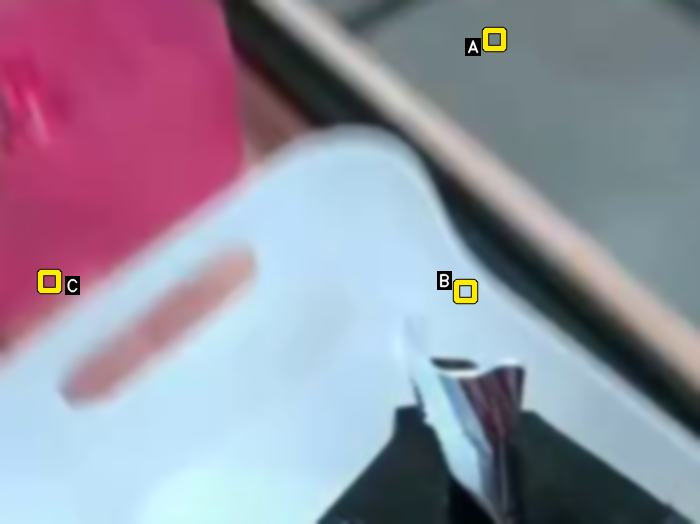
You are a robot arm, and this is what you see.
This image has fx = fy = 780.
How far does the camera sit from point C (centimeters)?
~27.2 centimetres

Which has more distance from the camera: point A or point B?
Point A

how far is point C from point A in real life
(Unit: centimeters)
~141.7 centimetres

